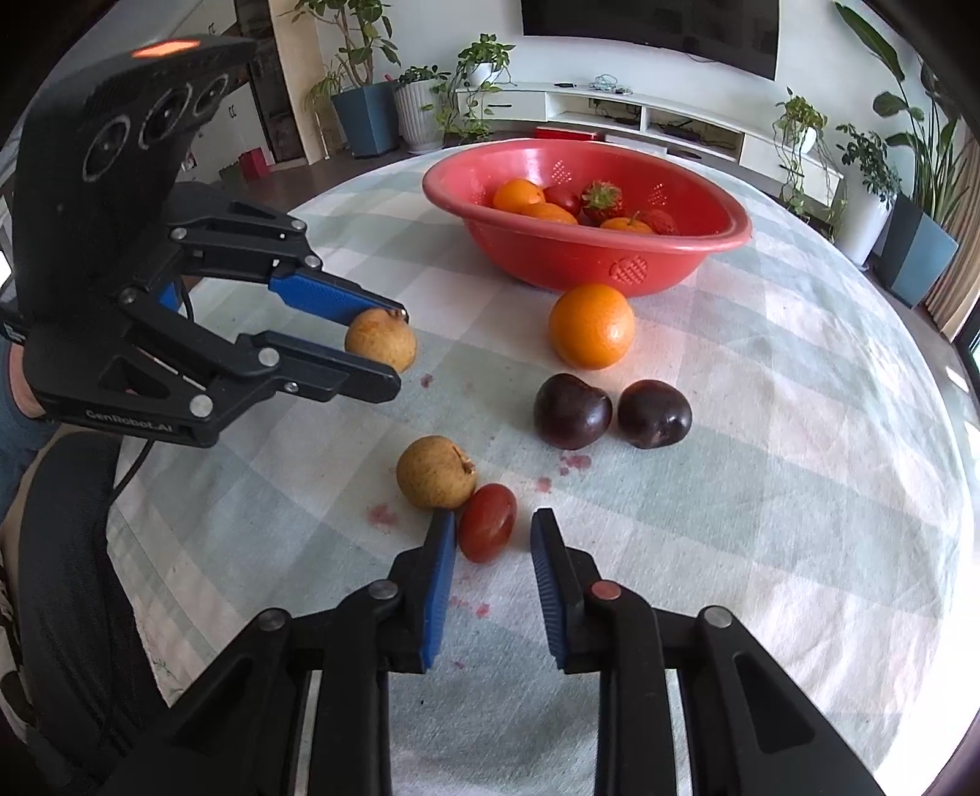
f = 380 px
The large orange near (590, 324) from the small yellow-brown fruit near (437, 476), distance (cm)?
Looks like 8.5 cm.
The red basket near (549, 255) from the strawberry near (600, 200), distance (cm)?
Looks like 11.9 cm.
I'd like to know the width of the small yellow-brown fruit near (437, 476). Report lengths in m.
About 0.027 m.
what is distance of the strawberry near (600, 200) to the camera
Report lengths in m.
Maybe 0.225 m.
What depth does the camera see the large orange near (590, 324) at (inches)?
Somewhere near 5.7 in.
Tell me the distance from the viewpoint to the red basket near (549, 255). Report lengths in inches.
It's roughly 6.1 in from the lens.
